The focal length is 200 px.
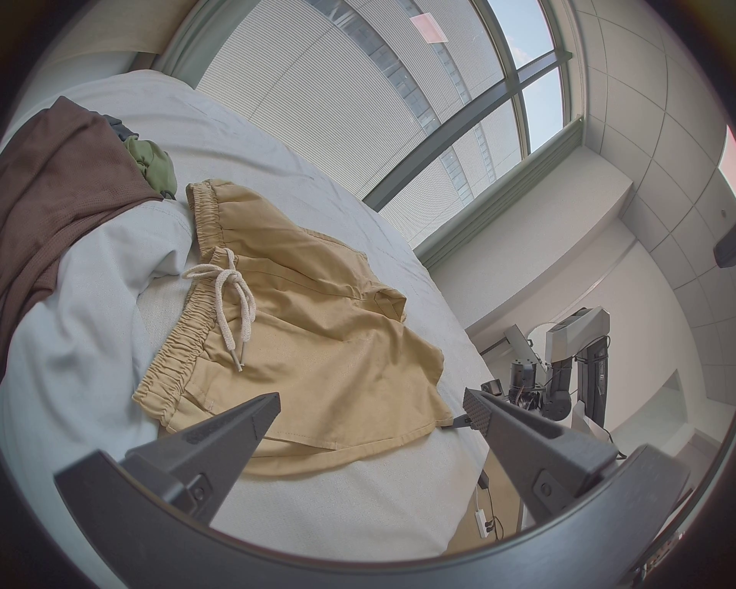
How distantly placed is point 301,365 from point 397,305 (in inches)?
9.94

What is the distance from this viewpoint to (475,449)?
374 mm

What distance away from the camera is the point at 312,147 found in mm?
989

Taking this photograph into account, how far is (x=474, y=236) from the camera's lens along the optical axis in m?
1.999

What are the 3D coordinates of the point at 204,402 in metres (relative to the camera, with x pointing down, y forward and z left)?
(0.077, 0.108, 0.118)

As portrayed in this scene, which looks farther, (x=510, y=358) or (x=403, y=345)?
(x=510, y=358)

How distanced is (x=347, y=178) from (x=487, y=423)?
1.485 m

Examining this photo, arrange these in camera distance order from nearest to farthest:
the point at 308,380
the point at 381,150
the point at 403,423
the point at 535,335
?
the point at 308,380, the point at 403,423, the point at 381,150, the point at 535,335

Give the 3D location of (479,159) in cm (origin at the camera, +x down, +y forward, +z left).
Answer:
(-119.5, 139.7, -99.2)

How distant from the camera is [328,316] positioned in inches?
10.93

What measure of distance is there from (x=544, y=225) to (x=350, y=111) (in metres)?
2.108

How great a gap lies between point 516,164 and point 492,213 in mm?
633

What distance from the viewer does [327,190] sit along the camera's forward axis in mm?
786

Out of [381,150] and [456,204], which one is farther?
[456,204]

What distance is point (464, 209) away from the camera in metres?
1.744

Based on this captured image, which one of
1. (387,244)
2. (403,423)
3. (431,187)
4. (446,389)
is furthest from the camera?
(431,187)

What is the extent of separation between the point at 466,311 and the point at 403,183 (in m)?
1.432

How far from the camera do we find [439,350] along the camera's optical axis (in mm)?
422

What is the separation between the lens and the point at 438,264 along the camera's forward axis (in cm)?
217.4

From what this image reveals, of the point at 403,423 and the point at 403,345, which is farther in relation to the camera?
the point at 403,345

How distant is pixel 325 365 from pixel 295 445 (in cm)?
10.3

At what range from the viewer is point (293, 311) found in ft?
0.785

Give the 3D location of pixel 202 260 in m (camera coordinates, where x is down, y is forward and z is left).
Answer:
(-0.039, 0.182, 0.183)
